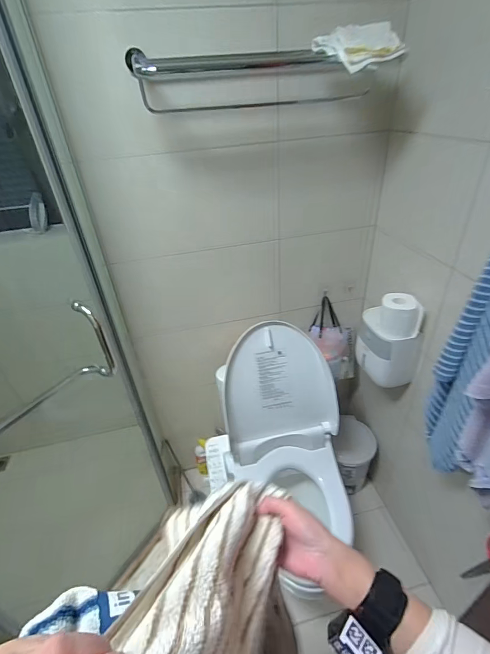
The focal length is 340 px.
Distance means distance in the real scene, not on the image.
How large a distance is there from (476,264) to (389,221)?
1.346 ft

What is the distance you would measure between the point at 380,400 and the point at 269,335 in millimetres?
632

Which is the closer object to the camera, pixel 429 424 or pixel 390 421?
pixel 429 424

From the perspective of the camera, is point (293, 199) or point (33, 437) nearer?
point (293, 199)

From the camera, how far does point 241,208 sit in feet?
3.930

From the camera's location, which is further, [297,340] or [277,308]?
[277,308]

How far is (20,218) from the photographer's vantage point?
1.652 meters

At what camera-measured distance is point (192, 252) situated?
1320mm

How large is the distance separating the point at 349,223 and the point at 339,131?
1.056ft

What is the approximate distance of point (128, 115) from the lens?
0.979 m

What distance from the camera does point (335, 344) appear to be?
4.698 ft

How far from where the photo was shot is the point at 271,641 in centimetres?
49.8

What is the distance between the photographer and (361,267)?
136.3 centimetres

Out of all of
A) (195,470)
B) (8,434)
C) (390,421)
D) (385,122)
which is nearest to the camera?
(385,122)

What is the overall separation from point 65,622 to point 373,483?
5.784 ft

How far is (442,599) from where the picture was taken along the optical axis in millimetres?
1220

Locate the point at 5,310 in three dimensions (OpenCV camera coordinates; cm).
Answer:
(-126.7, -8.7, 179.1)

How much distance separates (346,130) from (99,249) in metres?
0.850

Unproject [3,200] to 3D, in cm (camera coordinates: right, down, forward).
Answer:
(-110.1, -57.5, 154.6)

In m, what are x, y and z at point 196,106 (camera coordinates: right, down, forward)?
(-0.139, -0.629, 0.966)

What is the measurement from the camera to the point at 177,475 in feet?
5.541

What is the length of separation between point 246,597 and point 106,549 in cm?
182.5

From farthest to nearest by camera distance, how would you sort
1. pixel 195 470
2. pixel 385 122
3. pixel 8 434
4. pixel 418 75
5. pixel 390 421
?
pixel 8 434
pixel 195 470
pixel 390 421
pixel 385 122
pixel 418 75
